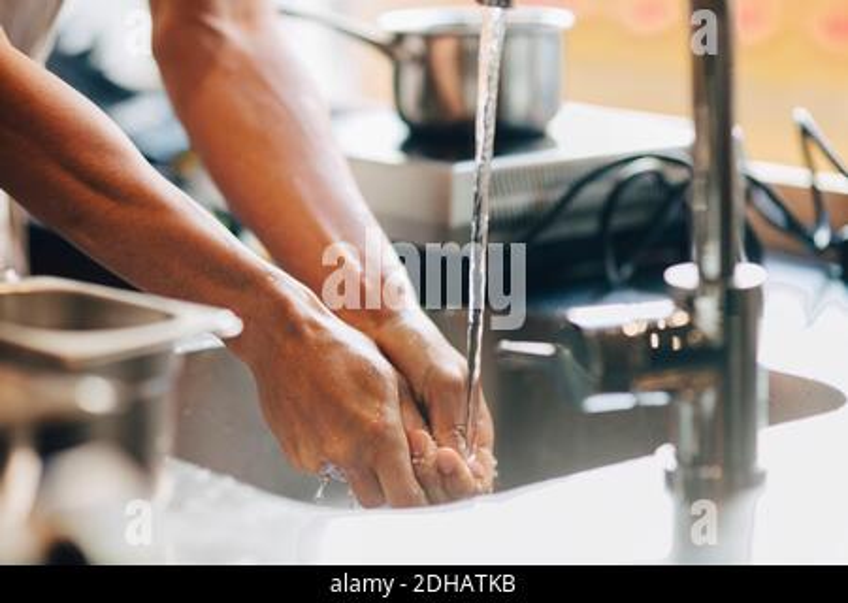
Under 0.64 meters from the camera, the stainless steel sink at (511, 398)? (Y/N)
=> N
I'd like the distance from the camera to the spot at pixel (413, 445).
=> 1.32 meters
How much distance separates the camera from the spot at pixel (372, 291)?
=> 1.41 meters
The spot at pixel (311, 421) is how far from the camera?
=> 1.30 meters
